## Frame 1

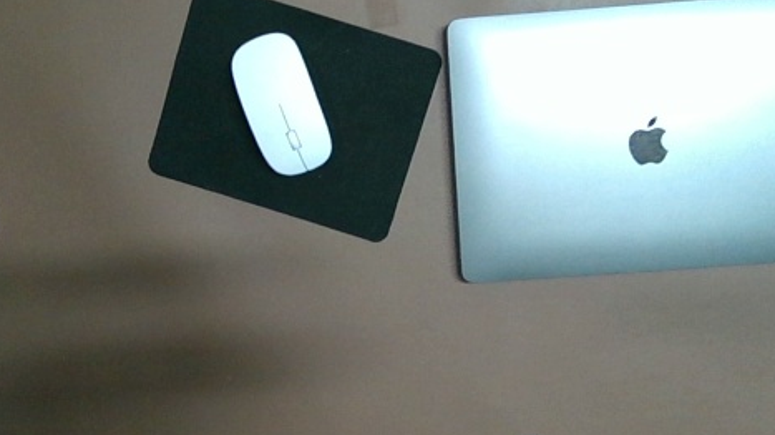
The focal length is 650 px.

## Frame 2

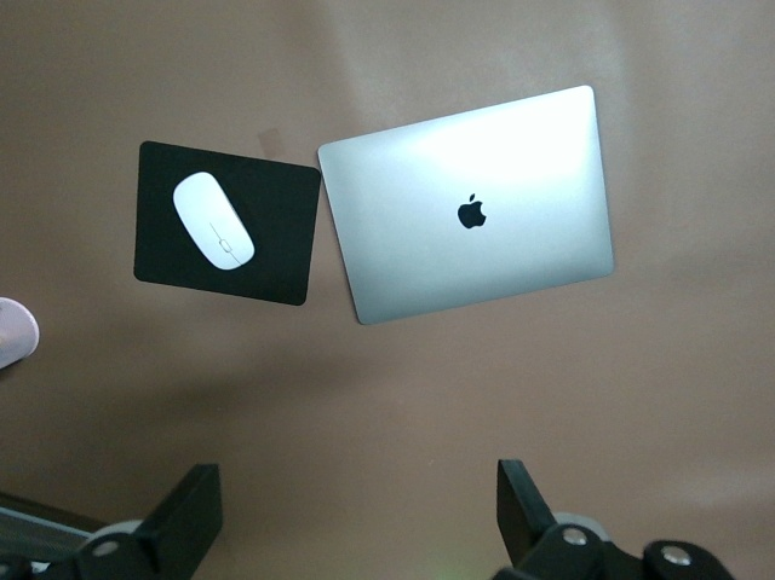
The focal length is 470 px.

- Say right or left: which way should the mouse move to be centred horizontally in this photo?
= right
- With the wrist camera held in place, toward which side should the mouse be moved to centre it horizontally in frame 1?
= right
